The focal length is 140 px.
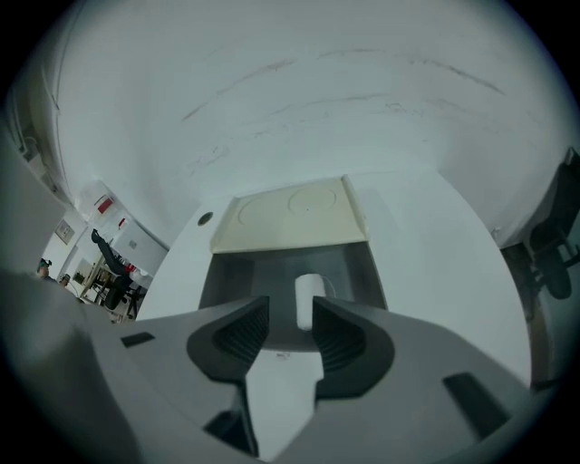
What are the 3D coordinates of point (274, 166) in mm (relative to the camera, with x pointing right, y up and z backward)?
(-46, 174, -359)

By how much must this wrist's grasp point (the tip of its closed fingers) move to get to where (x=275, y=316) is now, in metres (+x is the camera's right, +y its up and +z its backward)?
(-0.015, -0.071, -0.066)

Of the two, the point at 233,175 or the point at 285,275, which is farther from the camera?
the point at 233,175

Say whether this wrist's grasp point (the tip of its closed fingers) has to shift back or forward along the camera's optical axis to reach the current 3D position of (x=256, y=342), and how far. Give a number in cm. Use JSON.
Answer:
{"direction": "back", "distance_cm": 1.9}

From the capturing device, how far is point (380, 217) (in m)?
0.220

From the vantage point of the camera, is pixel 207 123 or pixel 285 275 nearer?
pixel 285 275

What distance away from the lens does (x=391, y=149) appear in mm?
263

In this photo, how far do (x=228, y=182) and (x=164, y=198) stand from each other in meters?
0.395

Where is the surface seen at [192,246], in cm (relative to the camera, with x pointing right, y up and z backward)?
(-27.6, -5.1, -33.4)

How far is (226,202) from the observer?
1.409 feet

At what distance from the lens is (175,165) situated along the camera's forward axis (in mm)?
371

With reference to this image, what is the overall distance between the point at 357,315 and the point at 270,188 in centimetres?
39.7

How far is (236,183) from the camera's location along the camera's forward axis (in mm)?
414

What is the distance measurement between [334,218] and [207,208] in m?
0.451

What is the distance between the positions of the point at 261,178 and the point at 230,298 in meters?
0.329

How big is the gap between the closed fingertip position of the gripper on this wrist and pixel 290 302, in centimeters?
8.9

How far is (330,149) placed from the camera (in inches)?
11.93

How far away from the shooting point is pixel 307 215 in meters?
0.190

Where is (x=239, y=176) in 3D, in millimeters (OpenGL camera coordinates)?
(-158, 163, -393)

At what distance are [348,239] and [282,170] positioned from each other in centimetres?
29.2

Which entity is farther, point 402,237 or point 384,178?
point 384,178

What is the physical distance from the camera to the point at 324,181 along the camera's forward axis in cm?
22.8

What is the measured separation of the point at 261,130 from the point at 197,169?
0.259 metres

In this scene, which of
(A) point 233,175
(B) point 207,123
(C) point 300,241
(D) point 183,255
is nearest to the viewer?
(C) point 300,241

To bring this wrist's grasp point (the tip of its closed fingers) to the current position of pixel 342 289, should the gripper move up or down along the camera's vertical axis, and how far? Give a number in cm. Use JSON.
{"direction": "down", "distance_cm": 3.1}

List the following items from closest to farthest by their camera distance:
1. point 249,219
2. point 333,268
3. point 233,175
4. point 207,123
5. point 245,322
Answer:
point 245,322, point 333,268, point 249,219, point 207,123, point 233,175

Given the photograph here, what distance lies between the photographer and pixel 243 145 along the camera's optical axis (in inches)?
12.64
